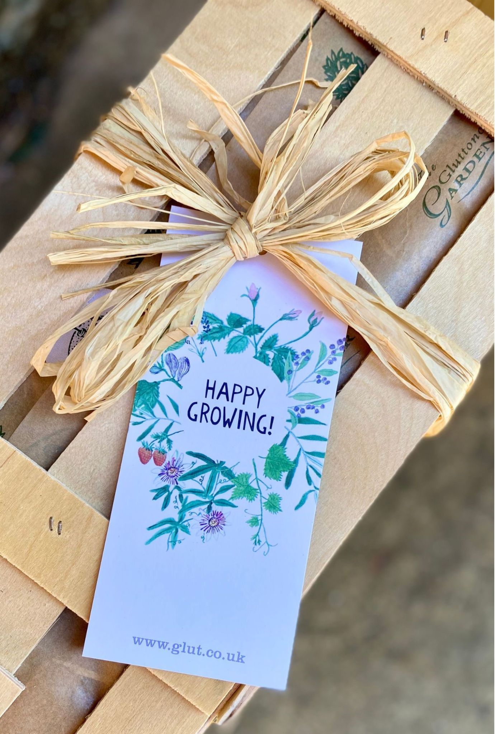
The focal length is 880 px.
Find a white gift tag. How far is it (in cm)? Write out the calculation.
Location: (223, 483)
Edge pixels: (172, 670), (322, 244)
Apparent span = sqrt((322 - 172)**2 + (670 - 244)**2) = 452 px
True span ~ 13.6 cm
Distance = focal length * true span / apparent span = 880 * 13.6 / 452 = 26.5 cm
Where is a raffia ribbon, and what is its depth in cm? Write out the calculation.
Location: (234, 241)
Edge pixels: (51, 255), (414, 196)
Apparent span = sqrt((414 - 51)**2 + (255 - 196)**2) = 368 px
True span ~ 11.2 cm
Distance = focal length * true span / apparent span = 880 * 11.2 / 368 = 26.8 cm
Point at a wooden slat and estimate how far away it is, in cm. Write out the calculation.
Location: (323, 159)
Edge pixels: (107, 509), (395, 67)
Apparent span = sqrt((395 - 107)**2 + (509 - 67)**2) = 528 px
True span ~ 16.8 cm
Distance = focal length * true span / apparent span = 880 * 16.8 / 528 = 28.0 cm
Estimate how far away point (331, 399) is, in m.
0.271
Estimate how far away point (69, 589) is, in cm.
26.4
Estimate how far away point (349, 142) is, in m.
0.282
